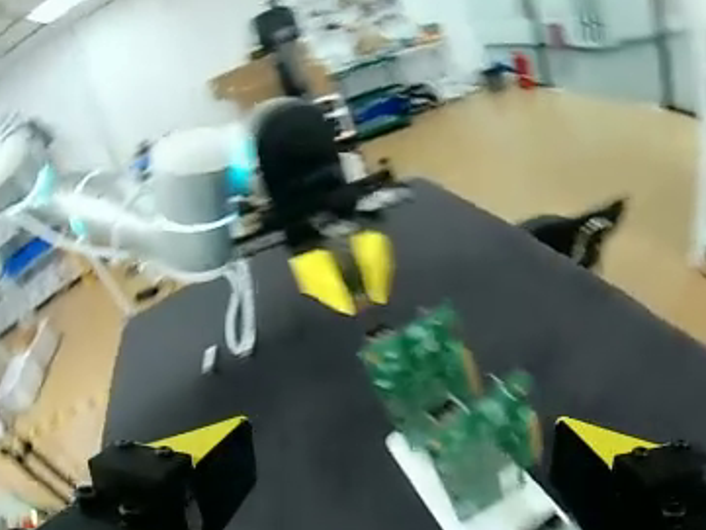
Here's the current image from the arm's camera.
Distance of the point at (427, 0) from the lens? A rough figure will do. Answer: Roughly 379 cm from the viewpoint.
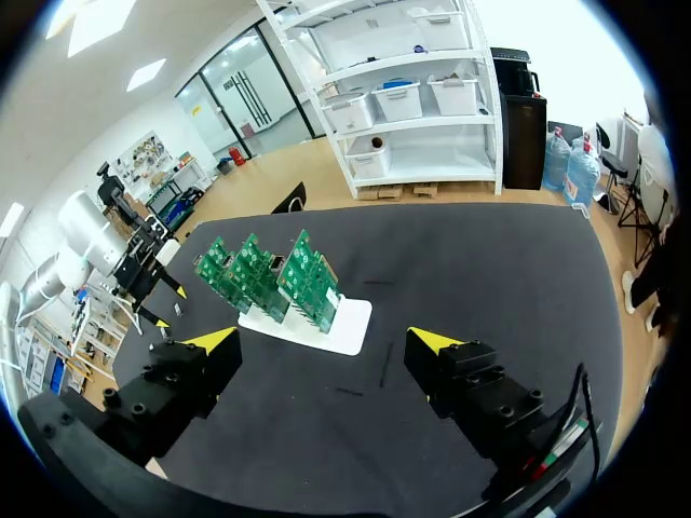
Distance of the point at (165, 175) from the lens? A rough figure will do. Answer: Roughly 318 cm from the viewpoint.
